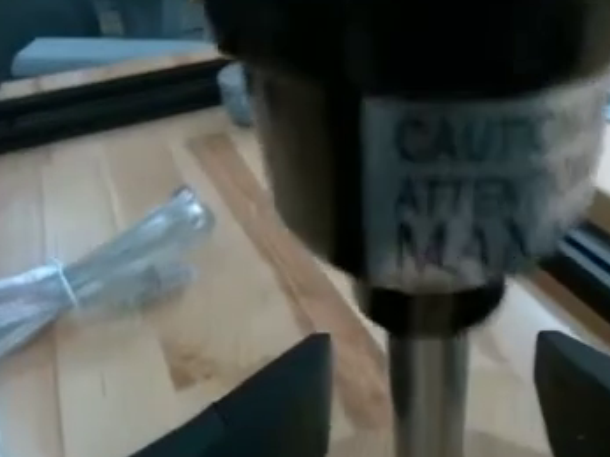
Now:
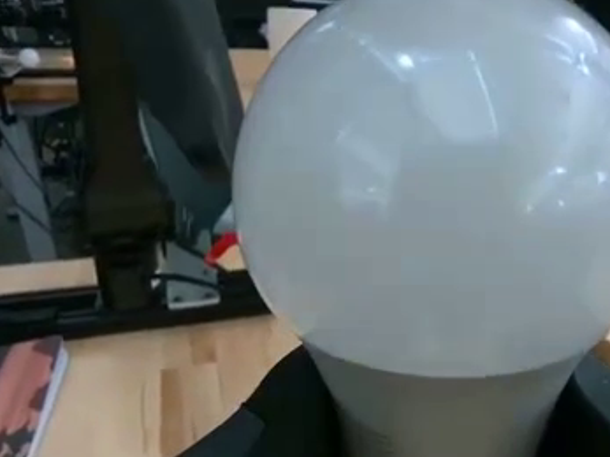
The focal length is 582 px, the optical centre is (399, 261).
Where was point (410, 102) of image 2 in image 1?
out of view
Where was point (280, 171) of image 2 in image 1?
out of view
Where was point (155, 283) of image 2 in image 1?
out of view
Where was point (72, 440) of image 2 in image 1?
out of view
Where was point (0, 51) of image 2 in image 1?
out of view
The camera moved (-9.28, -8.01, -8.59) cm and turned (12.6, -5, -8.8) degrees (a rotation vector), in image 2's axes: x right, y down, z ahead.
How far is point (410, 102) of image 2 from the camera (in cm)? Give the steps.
Match in image 1: out of view, so can't triangulate
Estimated depth ≈ 6.0 cm
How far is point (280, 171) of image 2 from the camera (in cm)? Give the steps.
Match in image 1: out of view, so can't triangulate
Estimated depth ≈ 6.4 cm
